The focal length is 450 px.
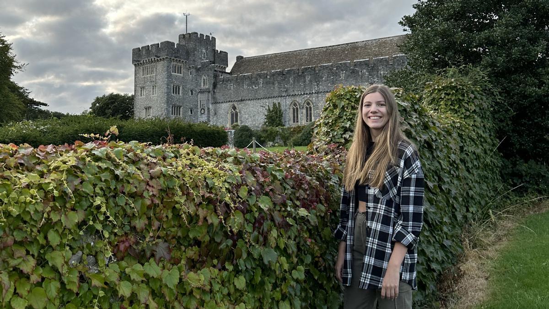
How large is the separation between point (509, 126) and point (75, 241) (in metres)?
10.2

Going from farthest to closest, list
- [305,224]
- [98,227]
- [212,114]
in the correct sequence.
[212,114], [305,224], [98,227]

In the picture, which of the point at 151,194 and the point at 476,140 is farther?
the point at 476,140

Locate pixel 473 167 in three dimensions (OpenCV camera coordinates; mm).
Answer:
(3091, 199, 7051)

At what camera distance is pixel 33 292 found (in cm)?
171

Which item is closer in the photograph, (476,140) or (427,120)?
(427,120)

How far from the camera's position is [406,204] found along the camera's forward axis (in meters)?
2.58

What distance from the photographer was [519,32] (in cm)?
1004

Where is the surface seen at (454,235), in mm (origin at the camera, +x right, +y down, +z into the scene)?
(2155, 977, 5441)

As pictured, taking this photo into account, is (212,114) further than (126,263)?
Yes

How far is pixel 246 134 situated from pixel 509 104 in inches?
1145

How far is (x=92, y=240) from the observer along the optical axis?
6.50ft

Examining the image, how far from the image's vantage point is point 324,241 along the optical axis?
10.6ft

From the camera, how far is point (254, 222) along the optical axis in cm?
262

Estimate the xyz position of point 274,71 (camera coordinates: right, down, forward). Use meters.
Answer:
(0.02, -8.23, 45.06)

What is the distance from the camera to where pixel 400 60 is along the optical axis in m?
36.9

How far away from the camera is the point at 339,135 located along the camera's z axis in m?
4.70

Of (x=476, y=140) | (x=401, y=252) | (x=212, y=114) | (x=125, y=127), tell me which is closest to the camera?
(x=401, y=252)

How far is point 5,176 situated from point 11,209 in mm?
202

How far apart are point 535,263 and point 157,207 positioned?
197 inches

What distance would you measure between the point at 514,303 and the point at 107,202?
4.04m

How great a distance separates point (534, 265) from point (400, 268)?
3.70 m

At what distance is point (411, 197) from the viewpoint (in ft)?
8.44
